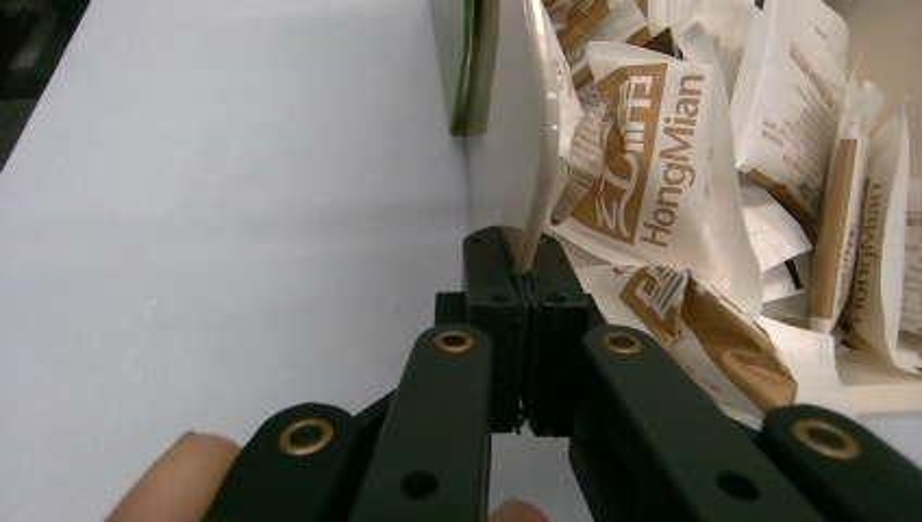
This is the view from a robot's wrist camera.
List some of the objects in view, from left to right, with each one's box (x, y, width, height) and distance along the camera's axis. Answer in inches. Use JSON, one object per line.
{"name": "brown and white packet", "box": [731, 0, 117, 233], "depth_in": 4.6}
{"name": "brown and white packet", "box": [809, 74, 76, 259], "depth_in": 4.5}

